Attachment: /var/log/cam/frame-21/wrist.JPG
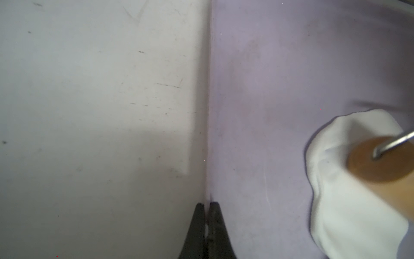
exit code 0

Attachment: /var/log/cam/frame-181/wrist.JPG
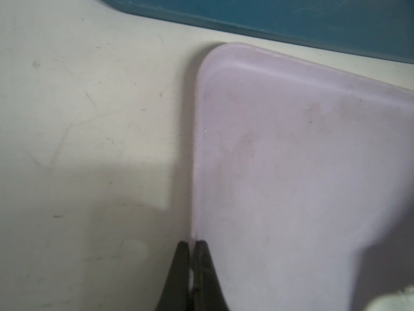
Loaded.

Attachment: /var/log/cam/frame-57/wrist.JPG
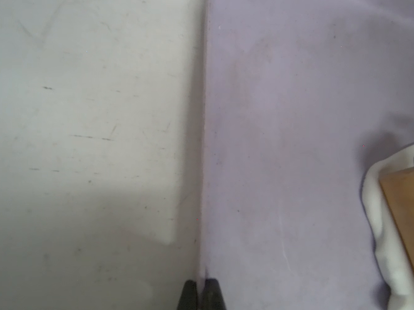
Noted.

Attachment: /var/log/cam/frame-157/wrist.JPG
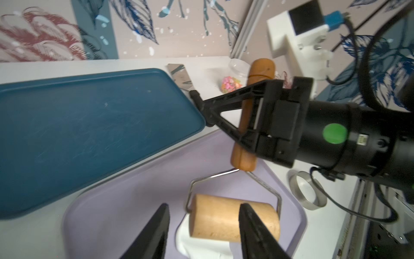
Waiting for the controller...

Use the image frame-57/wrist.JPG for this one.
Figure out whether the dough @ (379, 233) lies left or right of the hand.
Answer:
right
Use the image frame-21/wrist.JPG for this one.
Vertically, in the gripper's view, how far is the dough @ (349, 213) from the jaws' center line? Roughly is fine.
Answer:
0.02m down
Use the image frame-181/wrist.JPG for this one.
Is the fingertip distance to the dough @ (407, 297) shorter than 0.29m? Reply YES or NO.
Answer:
YES
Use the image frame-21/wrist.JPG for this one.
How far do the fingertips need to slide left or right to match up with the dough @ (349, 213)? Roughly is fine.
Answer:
0.11m right
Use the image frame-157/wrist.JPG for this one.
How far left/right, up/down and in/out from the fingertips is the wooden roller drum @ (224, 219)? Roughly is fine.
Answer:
0.02m right, then 0.05m down, then 0.03m forward
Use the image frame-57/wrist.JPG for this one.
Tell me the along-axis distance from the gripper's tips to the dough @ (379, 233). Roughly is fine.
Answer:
0.03m
